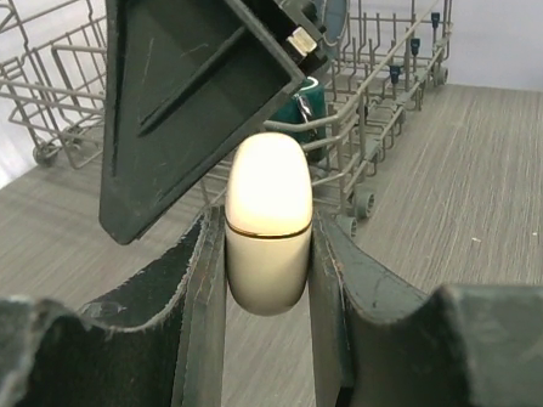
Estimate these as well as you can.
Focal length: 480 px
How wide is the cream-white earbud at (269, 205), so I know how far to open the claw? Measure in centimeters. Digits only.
2.1

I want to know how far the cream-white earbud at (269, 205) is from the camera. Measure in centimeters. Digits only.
11.7

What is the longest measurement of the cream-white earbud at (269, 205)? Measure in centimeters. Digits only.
5.1

